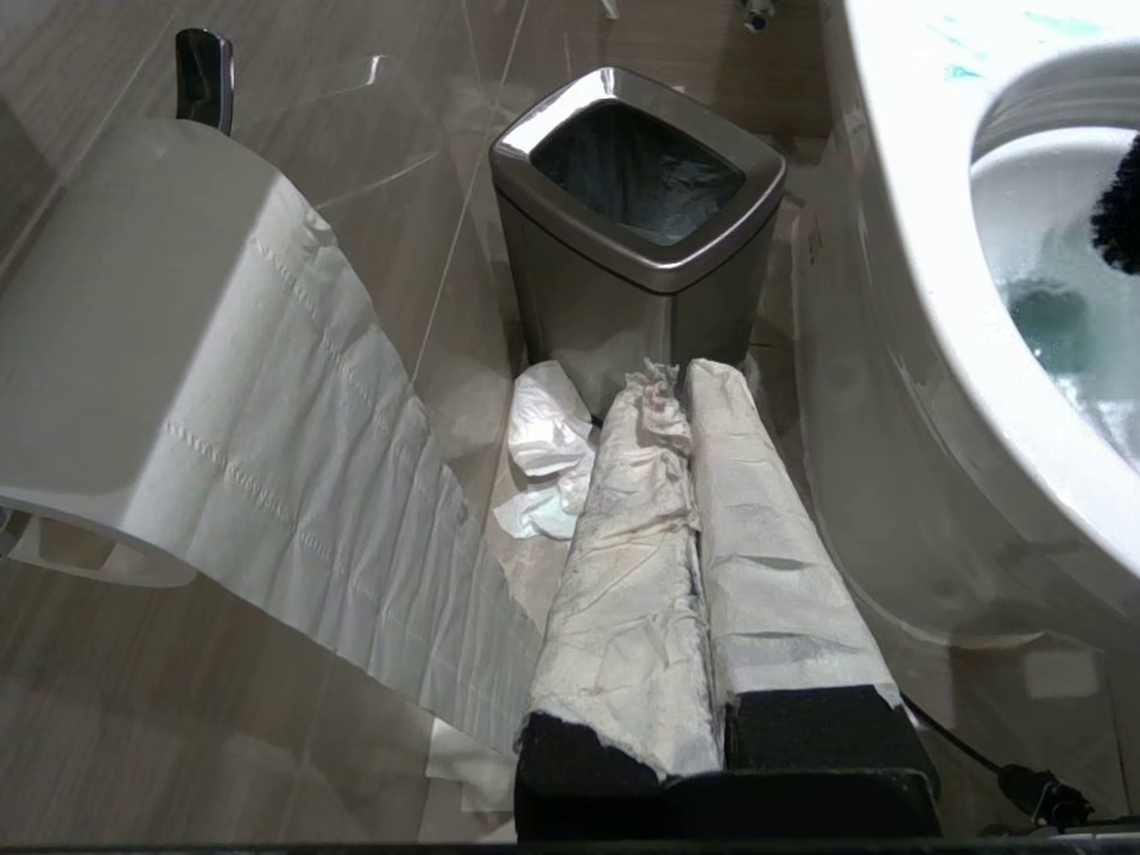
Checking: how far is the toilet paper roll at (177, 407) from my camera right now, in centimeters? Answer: 17.7 centimeters.
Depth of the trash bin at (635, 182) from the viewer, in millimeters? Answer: 760 millimeters.
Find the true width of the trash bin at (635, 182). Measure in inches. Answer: 10.2 inches.
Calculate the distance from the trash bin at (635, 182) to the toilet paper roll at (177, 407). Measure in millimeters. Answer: 643 millimeters.
